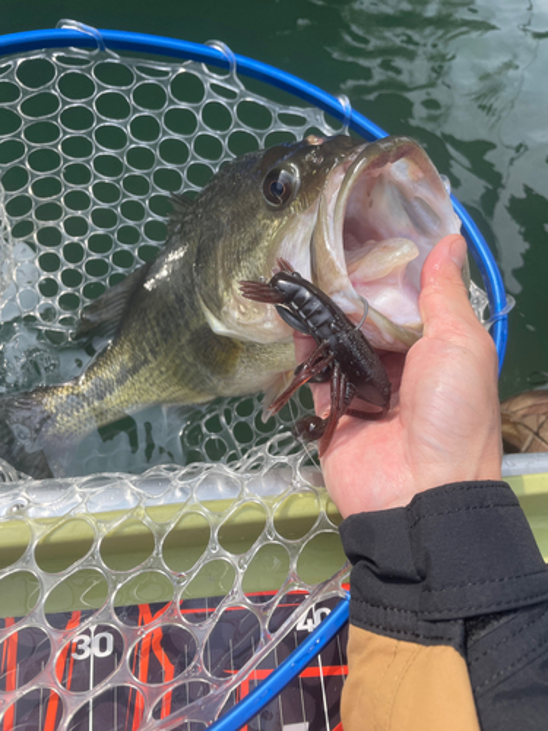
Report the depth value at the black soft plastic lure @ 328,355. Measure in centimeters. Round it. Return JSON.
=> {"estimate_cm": 25}
